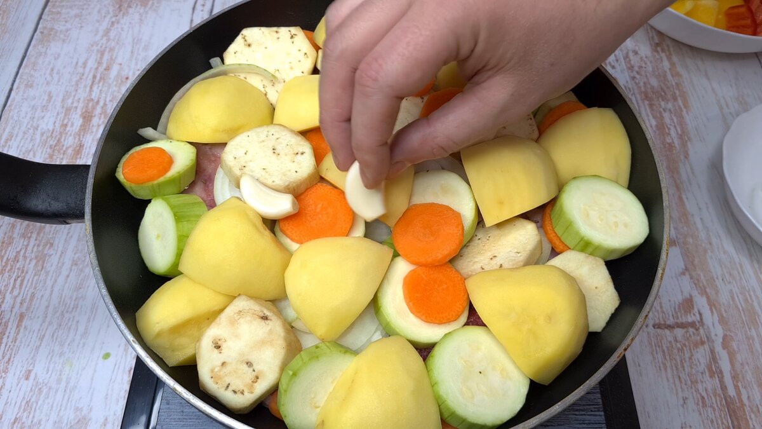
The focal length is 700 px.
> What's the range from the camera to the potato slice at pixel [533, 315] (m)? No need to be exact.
0.31 meters
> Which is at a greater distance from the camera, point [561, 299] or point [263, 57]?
point [263, 57]
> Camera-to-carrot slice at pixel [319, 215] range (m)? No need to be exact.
0.35 meters
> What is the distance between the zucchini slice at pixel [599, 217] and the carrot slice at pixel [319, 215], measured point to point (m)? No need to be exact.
0.14 meters
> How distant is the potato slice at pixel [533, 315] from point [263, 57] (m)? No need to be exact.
0.21 meters
